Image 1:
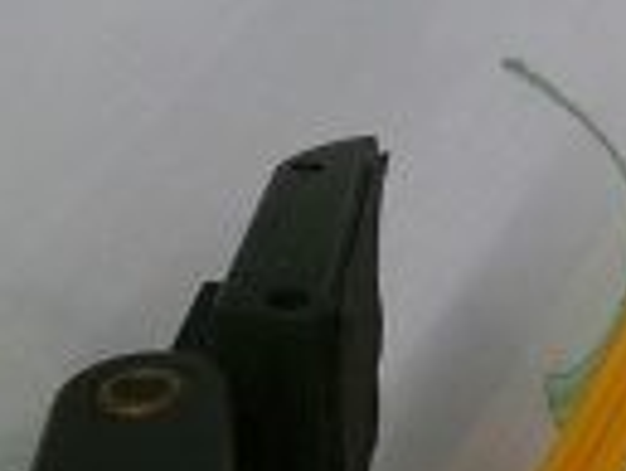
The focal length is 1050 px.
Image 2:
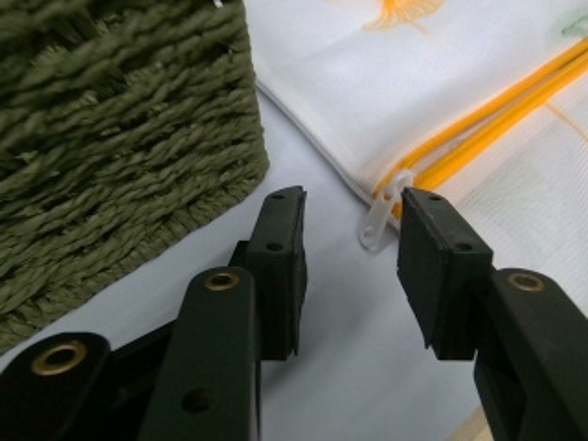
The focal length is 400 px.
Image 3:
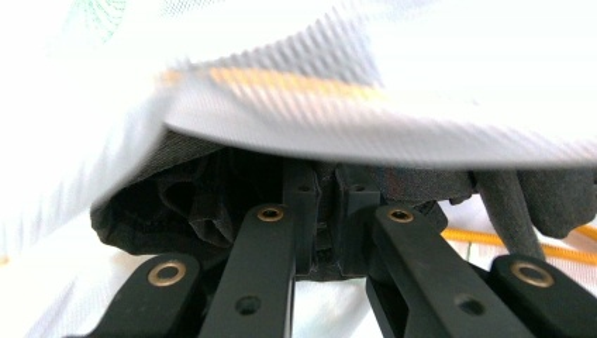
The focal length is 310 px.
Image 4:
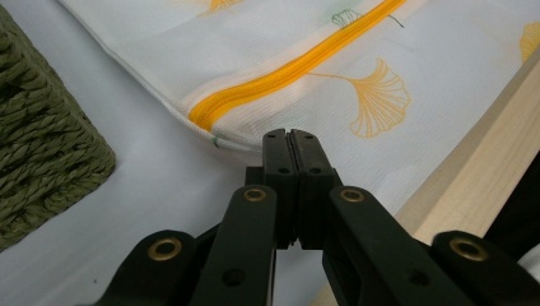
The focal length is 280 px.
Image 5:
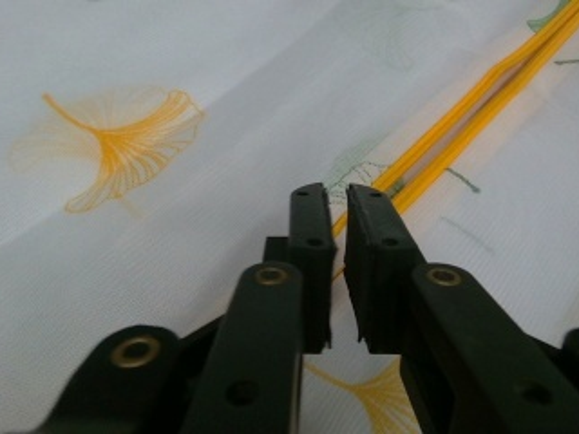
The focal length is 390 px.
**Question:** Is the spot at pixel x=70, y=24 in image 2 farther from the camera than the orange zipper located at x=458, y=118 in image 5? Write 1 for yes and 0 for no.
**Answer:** 0

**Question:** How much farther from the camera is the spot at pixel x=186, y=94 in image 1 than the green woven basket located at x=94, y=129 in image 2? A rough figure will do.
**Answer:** 3 in.

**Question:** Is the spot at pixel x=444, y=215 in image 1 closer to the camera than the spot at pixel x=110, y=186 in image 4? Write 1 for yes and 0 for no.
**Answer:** 0

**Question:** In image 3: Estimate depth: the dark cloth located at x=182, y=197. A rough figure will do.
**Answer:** 4 in.

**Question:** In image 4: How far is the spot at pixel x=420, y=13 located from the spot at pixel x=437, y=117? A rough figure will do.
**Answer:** 3 in.

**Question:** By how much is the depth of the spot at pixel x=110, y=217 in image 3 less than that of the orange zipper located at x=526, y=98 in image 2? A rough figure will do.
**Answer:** 2 in.

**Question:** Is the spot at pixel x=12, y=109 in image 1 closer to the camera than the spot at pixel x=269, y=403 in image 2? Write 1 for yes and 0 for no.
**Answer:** 0

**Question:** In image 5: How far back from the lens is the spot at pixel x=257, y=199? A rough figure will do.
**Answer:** 5 in.

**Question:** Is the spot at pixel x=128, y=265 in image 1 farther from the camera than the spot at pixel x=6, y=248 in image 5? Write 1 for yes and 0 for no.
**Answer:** 1

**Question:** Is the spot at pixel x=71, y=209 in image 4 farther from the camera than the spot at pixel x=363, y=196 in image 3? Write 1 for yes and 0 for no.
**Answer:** 1

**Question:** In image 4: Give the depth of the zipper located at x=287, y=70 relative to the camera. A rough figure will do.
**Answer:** 6 in.

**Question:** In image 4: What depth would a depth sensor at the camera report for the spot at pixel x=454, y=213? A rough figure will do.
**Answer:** 6 in.

